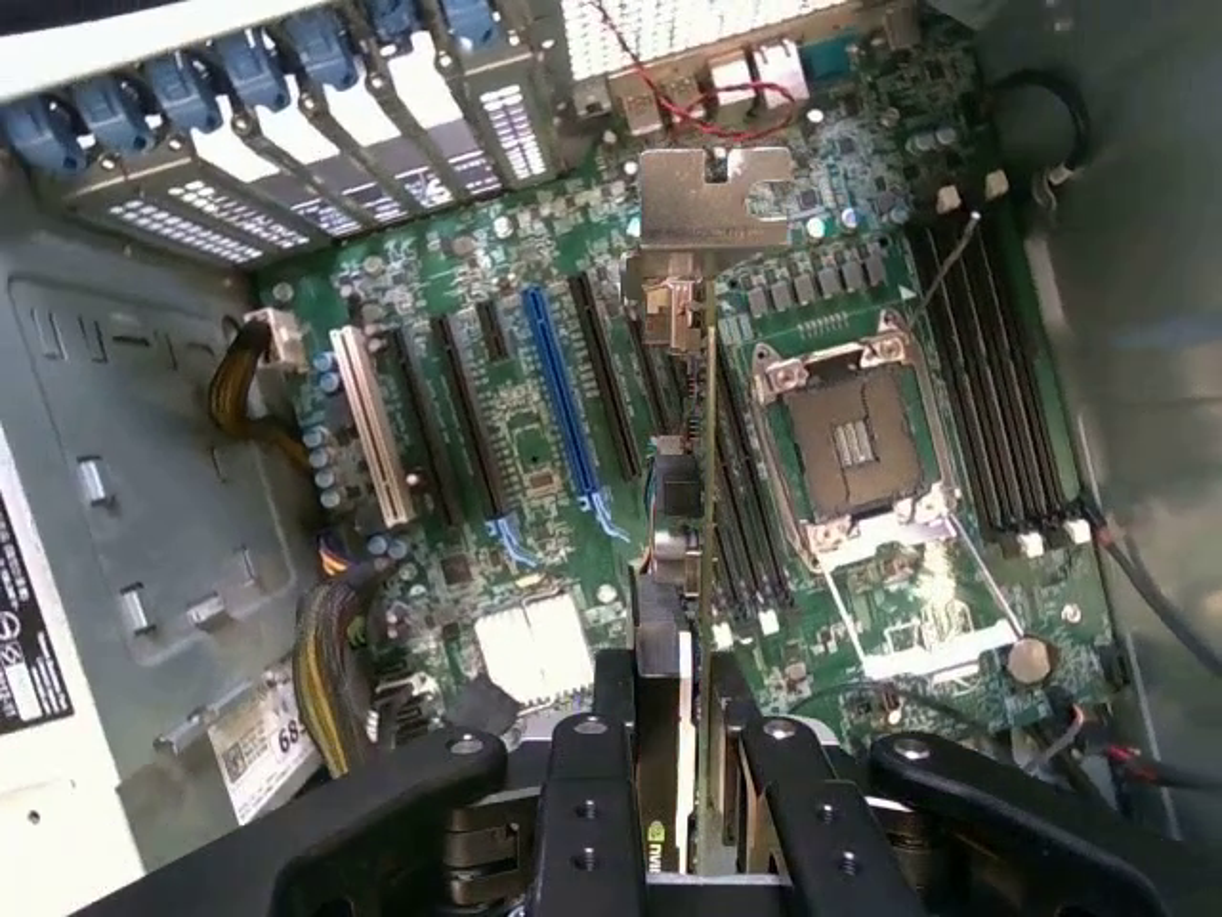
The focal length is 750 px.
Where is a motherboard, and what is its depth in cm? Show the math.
Pixel: (493, 409)
Endpoints: (320, 535), (1047, 351)
Size in pixels = √((1047 − 320)² + (535 − 351)²) = 750 px
Physical size ≈ 31.7 cm
Distance from the camera = focal length × physical size ÷ size in pixels = 750 × 31.7 ÷ 750 = 31.7 cm
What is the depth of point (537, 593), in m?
0.331
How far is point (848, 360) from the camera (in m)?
0.321
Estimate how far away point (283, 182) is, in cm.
25.0
